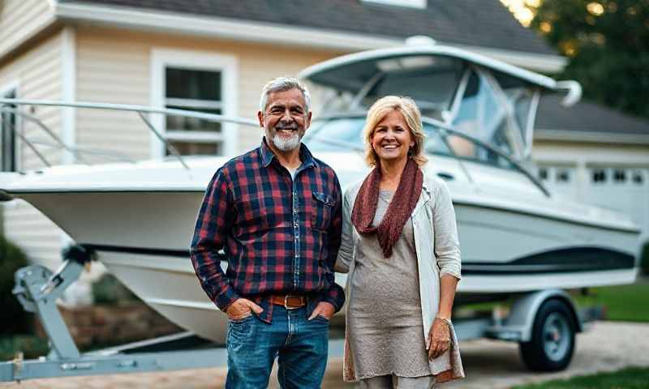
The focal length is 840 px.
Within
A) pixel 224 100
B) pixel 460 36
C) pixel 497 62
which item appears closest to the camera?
pixel 497 62

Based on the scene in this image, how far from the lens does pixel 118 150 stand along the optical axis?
9734 mm

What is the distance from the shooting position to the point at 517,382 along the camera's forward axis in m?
7.18

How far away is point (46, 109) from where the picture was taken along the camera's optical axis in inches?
394

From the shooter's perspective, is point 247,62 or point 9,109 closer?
point 9,109

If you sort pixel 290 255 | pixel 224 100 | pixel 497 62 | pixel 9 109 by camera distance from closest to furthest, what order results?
pixel 290 255 → pixel 9 109 → pixel 497 62 → pixel 224 100

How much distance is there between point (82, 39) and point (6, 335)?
3.50m

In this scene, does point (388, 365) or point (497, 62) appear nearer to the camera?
point (388, 365)

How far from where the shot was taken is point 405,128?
3.77 metres

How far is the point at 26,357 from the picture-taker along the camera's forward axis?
830 cm

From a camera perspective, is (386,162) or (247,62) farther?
(247,62)

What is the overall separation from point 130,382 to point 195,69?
4.45m

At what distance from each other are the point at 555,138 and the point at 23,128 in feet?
37.3

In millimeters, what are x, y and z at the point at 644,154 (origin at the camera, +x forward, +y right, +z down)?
(20016, 7610, -955)

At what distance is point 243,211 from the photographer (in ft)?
11.5

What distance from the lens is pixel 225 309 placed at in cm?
347

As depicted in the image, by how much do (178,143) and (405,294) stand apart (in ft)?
23.3

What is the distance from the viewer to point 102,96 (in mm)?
9734

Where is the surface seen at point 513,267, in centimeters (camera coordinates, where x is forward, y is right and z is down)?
(716, 161, 62)

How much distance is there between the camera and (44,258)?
1004 cm

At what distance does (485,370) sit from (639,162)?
13524 millimetres

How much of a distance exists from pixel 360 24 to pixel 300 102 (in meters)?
8.26

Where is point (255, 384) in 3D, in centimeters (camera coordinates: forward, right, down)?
(348, -28, 79)
